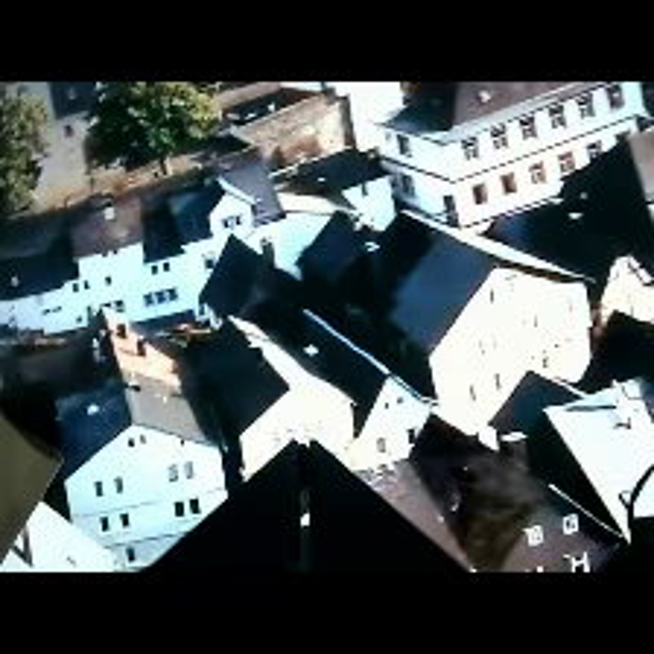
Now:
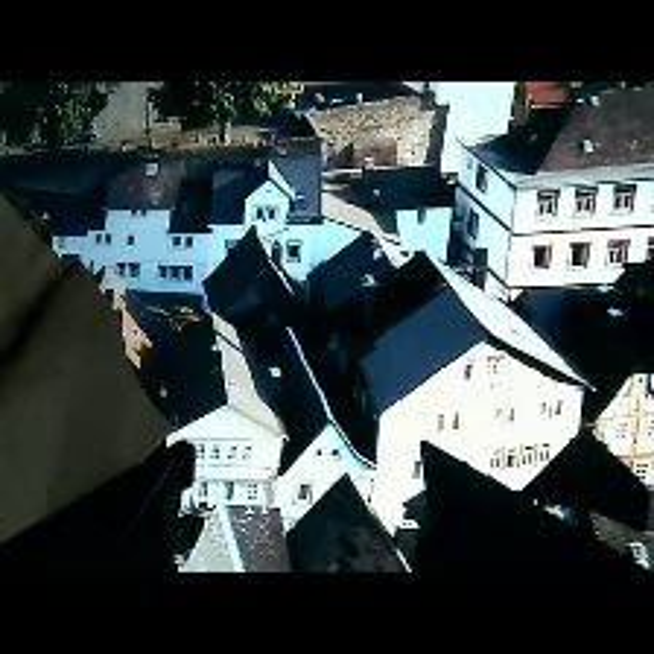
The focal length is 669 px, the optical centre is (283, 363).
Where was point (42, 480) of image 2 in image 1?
out of view
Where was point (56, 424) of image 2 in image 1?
out of view
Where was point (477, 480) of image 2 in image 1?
on the gripper
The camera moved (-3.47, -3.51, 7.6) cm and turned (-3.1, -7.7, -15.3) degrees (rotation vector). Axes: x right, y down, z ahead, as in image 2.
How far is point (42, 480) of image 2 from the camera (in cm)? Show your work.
Match in image 1: out of view, so can't triangulate
Depth by eye ≈ 49.1 cm
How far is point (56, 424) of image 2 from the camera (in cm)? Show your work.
Match in image 1: out of view, so can't triangulate
Depth by eye ≈ 49.8 cm
